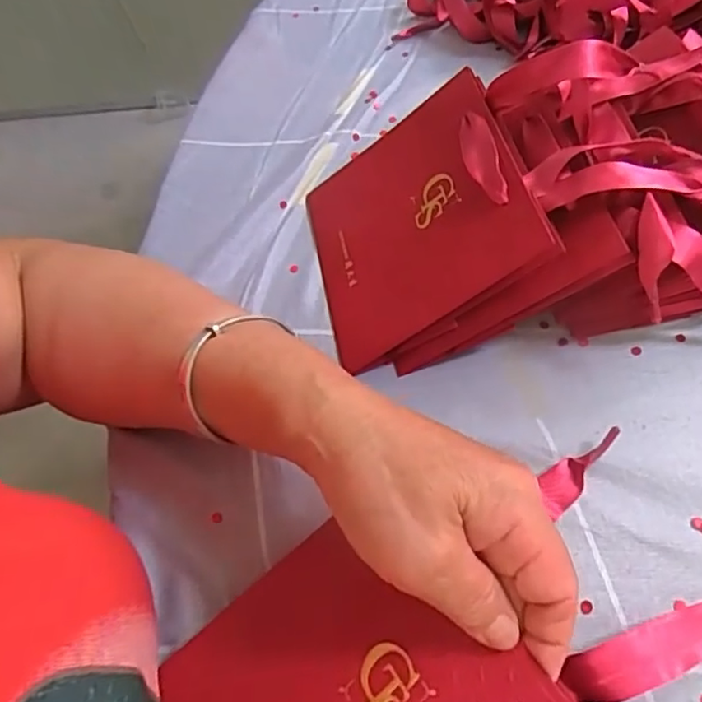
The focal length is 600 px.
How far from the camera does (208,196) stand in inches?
16.72

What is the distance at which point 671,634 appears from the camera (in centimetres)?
24.1

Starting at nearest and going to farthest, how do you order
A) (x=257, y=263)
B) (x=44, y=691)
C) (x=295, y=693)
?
(x=44, y=691) < (x=295, y=693) < (x=257, y=263)

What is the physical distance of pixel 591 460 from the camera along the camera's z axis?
0.944 feet

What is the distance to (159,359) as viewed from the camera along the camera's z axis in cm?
28.3

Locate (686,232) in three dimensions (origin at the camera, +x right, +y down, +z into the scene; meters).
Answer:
(0.165, -0.058, 0.269)

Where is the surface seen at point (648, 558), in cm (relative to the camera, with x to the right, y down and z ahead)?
(13.7, 9.3, 27.1)

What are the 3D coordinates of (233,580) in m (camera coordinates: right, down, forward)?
(-0.050, 0.102, 0.304)

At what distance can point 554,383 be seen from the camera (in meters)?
0.315

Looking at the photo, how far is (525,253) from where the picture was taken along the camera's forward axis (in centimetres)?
27.4

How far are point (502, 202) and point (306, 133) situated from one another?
0.199m

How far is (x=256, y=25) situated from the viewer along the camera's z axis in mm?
511

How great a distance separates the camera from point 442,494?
8.22 inches

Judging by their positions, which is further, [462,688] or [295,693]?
[295,693]

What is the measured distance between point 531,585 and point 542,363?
5.23 inches

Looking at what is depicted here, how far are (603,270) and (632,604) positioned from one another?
5.91 inches

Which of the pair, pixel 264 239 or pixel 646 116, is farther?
pixel 264 239

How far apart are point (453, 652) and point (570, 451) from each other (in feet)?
0.358

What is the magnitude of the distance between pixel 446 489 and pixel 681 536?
0.141m

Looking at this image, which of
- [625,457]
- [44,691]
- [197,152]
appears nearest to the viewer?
[44,691]

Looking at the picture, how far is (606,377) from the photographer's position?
312mm

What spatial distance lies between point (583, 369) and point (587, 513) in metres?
0.075

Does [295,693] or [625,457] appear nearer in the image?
[295,693]
